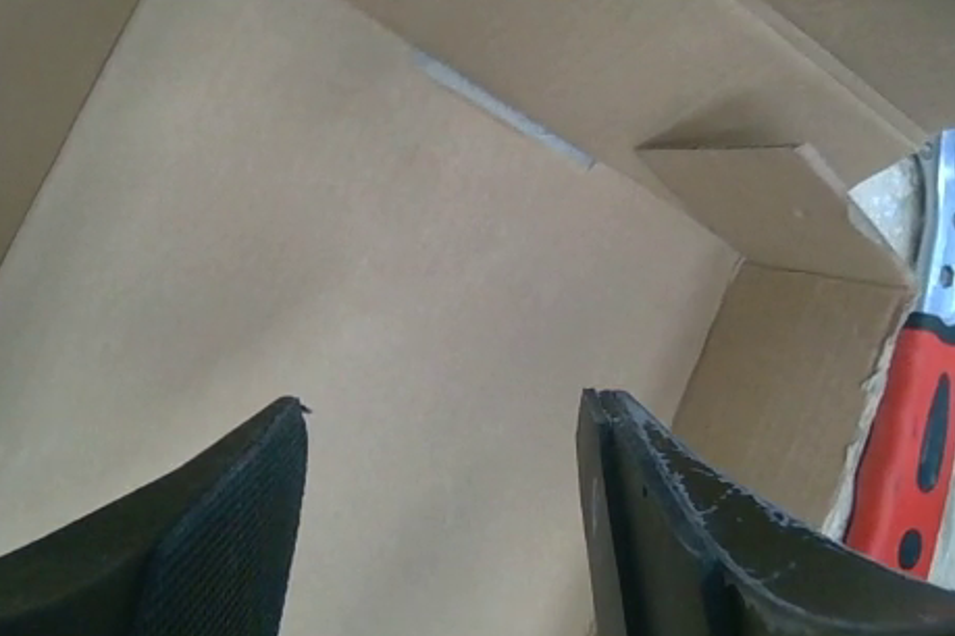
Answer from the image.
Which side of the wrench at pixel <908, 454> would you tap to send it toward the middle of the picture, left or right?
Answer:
right
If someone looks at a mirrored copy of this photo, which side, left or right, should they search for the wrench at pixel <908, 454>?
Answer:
left
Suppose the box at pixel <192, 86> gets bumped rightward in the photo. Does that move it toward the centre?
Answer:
yes
